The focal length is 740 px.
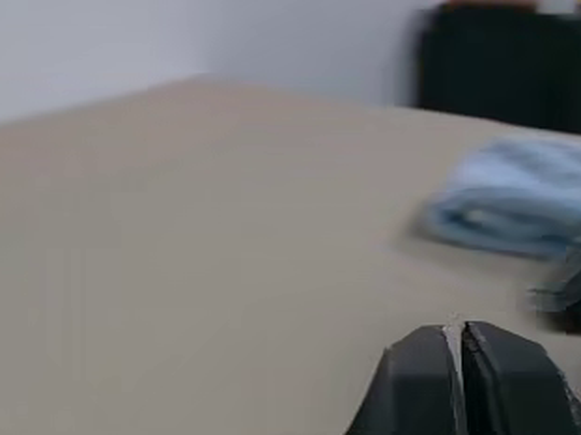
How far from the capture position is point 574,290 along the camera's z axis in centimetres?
13.6

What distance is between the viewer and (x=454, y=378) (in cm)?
7.5

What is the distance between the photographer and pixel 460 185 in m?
0.429

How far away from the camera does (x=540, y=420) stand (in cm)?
6.8
